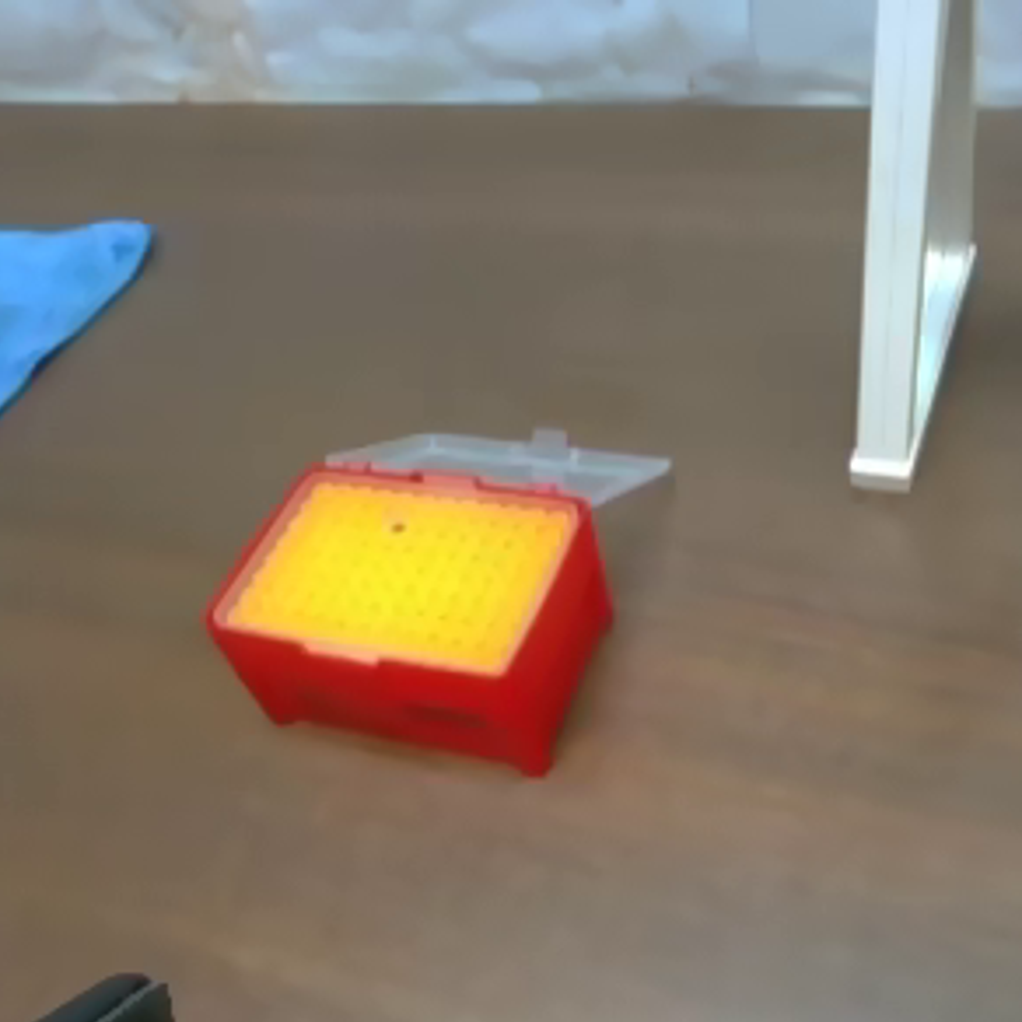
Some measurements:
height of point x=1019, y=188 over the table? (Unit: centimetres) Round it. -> Its height is 0 centimetres.
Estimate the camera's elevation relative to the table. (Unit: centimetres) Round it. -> The camera is at 34 centimetres.
